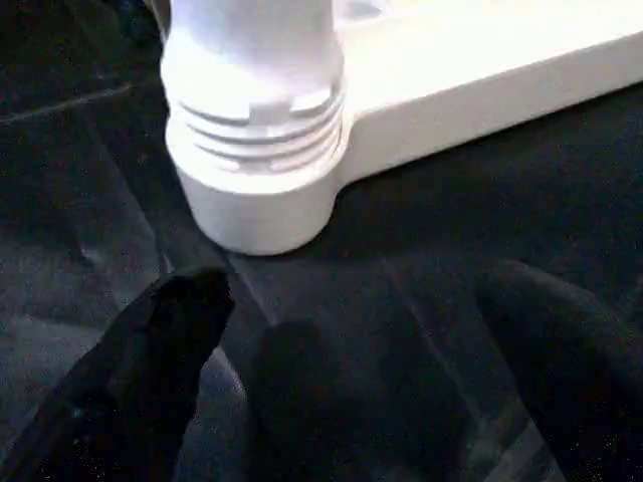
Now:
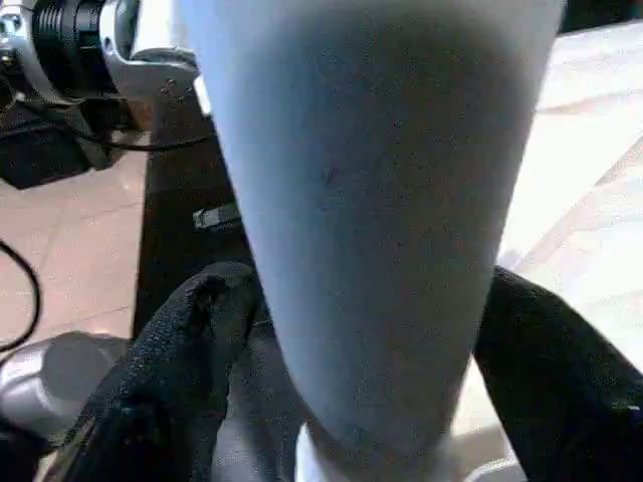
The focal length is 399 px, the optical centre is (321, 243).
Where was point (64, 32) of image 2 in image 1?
out of view
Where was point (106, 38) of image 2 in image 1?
out of view
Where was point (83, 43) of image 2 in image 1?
out of view
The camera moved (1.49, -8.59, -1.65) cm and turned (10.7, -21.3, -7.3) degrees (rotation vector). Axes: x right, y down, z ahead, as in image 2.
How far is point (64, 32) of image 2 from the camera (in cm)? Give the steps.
Match in image 1: out of view, so can't triangulate
Depth by eye ≈ 22.3 cm
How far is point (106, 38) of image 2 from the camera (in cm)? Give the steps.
Match in image 1: out of view, so can't triangulate
Depth by eye ≈ 21.8 cm
